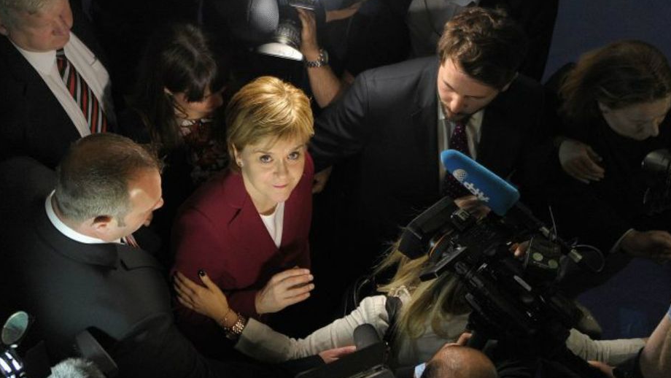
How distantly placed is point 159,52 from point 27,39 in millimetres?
454

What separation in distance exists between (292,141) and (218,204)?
320mm

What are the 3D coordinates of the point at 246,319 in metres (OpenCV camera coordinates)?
(-0.30, 0.43, 2.23)

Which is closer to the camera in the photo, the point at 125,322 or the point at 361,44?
the point at 125,322

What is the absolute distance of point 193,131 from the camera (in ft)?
8.18

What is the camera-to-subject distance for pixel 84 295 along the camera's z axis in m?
1.88

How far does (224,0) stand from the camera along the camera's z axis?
2.58 meters

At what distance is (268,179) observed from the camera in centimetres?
220

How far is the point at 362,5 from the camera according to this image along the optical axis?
9.46ft

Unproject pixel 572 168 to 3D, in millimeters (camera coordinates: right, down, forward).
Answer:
(901, -79, 2543)

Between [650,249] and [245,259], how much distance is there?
1.64 m

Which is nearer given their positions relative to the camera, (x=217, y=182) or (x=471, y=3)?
(x=217, y=182)

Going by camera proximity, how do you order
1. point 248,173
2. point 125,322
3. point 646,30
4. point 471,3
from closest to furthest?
1. point 125,322
2. point 248,173
3. point 471,3
4. point 646,30

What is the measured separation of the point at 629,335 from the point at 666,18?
2338 mm

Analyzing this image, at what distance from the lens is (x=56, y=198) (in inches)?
75.5

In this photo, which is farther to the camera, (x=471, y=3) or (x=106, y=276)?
(x=471, y=3)

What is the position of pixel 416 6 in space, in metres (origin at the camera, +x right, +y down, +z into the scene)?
(0.36, -0.81, 2.98)

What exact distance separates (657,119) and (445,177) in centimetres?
79

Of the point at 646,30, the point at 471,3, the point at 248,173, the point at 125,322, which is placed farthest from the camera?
the point at 646,30

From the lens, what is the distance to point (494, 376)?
168 centimetres

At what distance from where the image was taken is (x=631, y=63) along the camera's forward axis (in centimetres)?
233

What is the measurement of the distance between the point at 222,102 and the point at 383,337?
104 cm

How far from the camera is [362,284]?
7.86 ft
